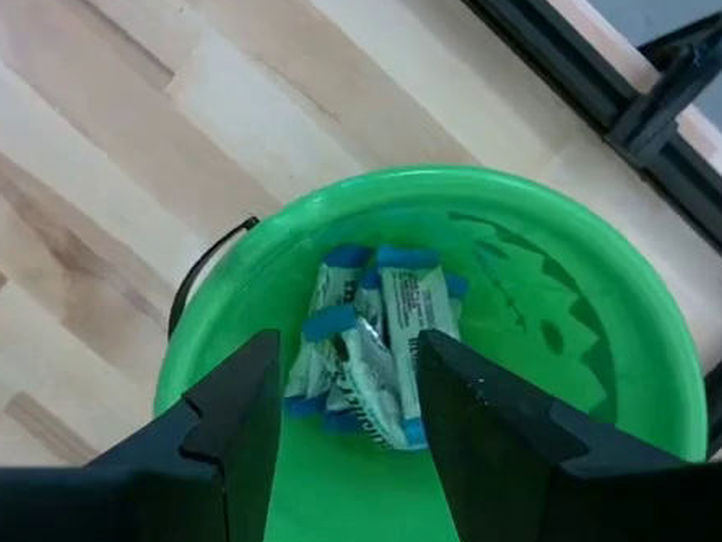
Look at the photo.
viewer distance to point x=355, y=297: 27 centimetres
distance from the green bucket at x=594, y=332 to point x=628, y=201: 13 centimetres
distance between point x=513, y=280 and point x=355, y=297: 8 centimetres
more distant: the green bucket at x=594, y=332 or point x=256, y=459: The green bucket at x=594, y=332
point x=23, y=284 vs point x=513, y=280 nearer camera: Point x=513, y=280
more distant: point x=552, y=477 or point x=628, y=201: Point x=628, y=201
